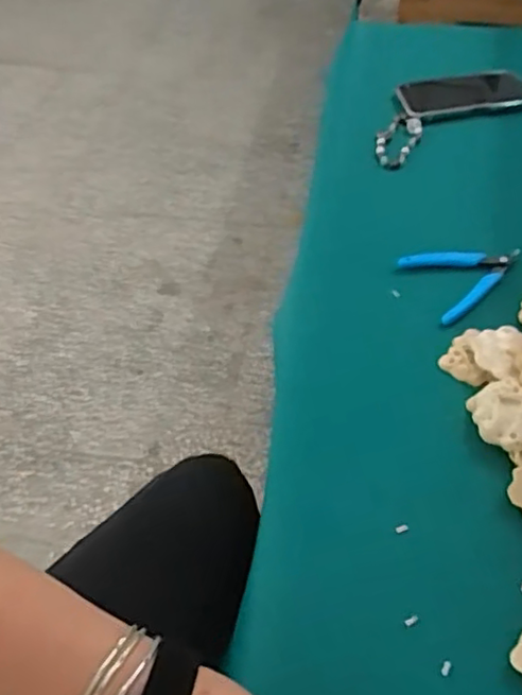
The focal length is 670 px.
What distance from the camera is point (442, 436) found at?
564 millimetres

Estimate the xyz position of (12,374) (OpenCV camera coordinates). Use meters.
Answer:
(-0.567, 0.060, 1.550)

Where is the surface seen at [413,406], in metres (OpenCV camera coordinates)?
(0.134, 0.052, 0.590)

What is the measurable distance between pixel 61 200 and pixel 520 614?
5.799 ft

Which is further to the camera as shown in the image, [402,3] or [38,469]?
[38,469]

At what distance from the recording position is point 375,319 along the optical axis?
0.648 metres

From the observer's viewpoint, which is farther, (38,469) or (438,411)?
(38,469)

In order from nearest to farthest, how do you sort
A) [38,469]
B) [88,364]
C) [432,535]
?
1. [432,535]
2. [38,469]
3. [88,364]

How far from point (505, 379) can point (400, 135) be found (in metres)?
0.391

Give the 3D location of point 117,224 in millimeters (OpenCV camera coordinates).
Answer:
(-403, -345, 1900)

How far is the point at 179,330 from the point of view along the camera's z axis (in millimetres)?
1598

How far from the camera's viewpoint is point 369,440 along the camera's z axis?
0.577m

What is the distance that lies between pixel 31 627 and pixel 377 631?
264mm

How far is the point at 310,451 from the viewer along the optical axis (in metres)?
0.578

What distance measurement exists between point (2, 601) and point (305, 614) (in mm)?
258

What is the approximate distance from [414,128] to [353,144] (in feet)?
0.275

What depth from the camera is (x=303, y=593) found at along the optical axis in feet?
1.659

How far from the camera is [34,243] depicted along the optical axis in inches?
71.96

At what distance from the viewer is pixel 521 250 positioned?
0.688 meters

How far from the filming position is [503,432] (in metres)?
0.539

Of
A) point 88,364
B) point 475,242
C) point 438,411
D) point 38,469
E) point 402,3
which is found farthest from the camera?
point 88,364

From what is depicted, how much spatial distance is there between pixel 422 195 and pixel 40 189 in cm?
150.6

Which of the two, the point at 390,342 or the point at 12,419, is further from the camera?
the point at 12,419
